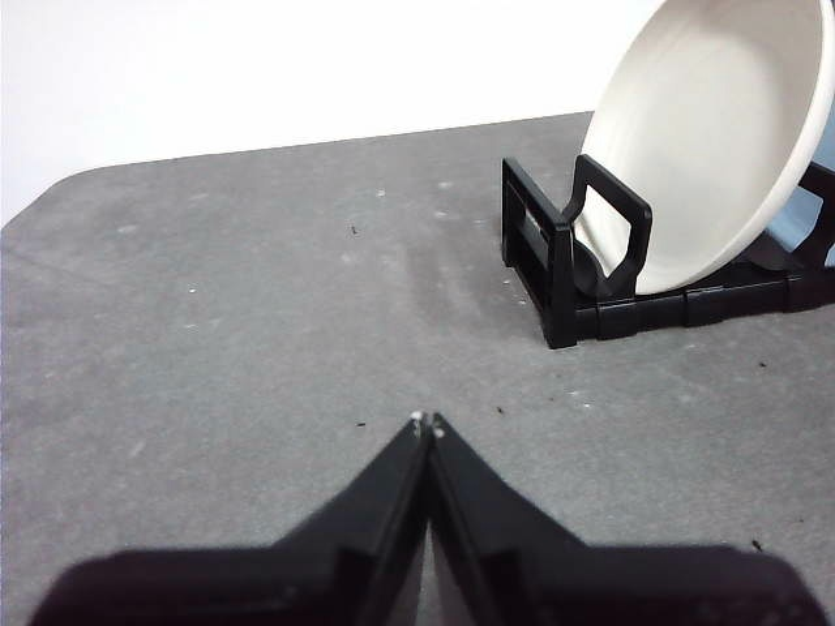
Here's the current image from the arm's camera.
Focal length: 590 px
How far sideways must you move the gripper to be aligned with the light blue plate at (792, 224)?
0.250 m to the right

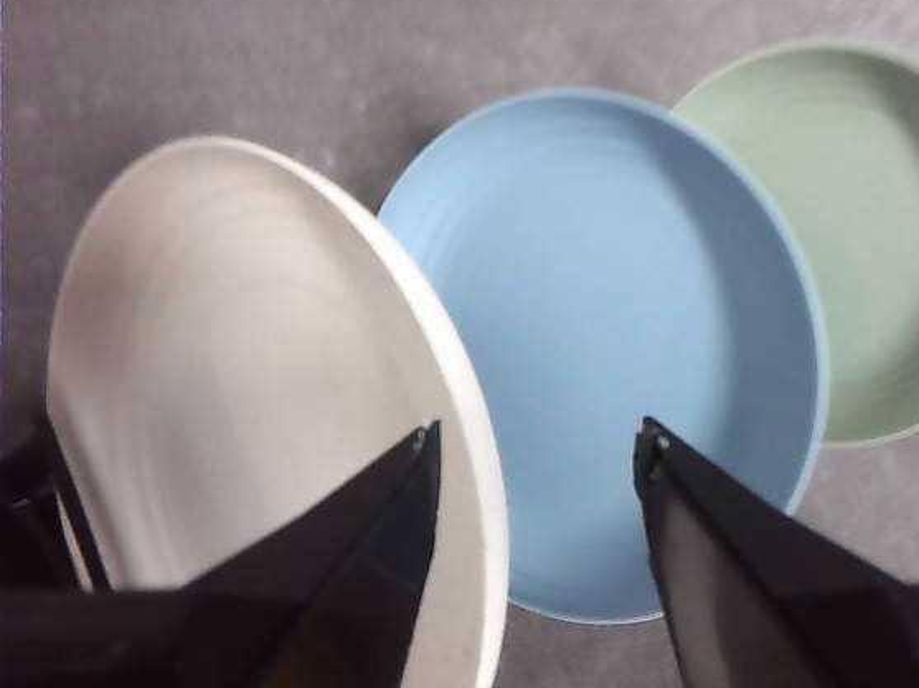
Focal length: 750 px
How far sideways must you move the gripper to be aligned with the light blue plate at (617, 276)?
0.031 m to the right

